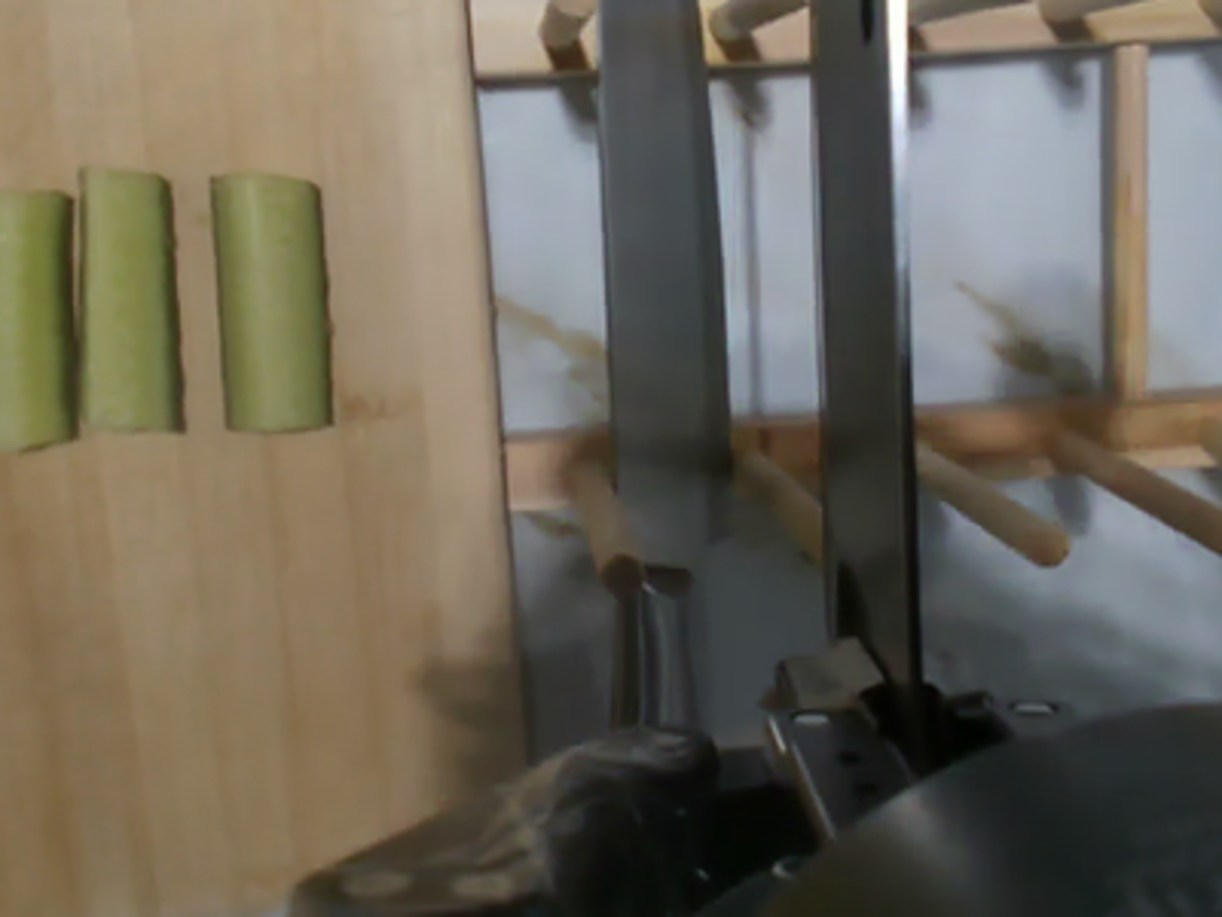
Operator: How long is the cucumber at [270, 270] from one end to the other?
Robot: ~6 cm
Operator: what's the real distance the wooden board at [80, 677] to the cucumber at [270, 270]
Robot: ~12 cm
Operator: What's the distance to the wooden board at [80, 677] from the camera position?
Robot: ~35 cm
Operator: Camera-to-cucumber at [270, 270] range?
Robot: ~33 cm
